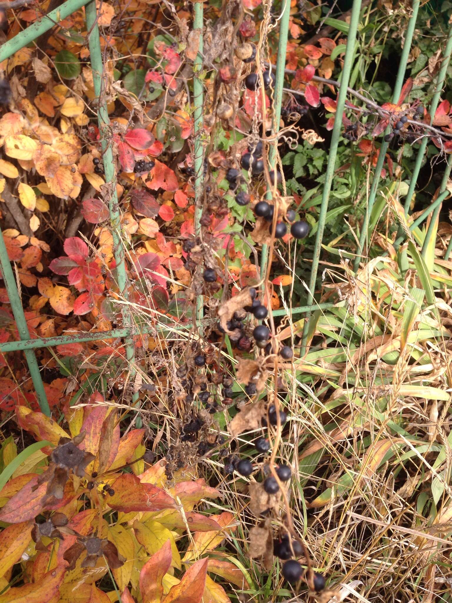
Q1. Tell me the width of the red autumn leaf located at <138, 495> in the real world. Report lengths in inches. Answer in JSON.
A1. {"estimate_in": 1.2}

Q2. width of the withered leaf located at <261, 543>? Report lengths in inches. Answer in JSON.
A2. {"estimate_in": 0.7}

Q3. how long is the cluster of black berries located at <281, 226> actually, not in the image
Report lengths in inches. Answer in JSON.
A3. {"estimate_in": 1.8}

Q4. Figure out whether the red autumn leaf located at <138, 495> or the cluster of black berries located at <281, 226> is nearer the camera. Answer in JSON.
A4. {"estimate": "cluster of black berries"}

